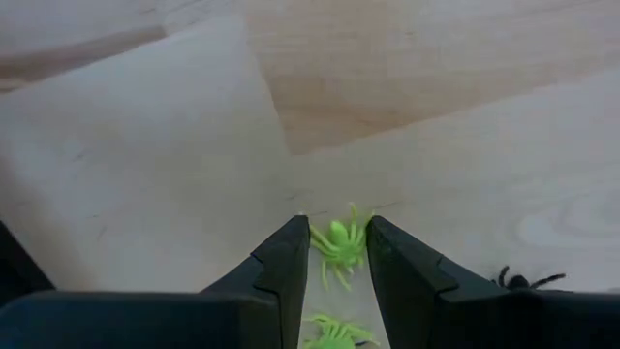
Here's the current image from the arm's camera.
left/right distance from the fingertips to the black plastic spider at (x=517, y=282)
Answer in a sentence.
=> Centering the tool tip on the black plastic spider at (x=517, y=282) calls for a sideways translation of 6.9 cm to the right.
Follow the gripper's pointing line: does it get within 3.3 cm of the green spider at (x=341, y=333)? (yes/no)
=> No
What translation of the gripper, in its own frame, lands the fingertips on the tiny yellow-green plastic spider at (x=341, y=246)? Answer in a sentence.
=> The hand-frame displacement from the fingertips to the tiny yellow-green plastic spider at (x=341, y=246) is 0.0 cm to the right, 0.5 cm down and 0.1 cm back.
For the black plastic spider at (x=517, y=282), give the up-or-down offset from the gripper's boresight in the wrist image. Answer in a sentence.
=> Looking through the wrist camera, the vertical separation between the gripper's forward line and the black plastic spider at (x=517, y=282) is 2.3 cm down.
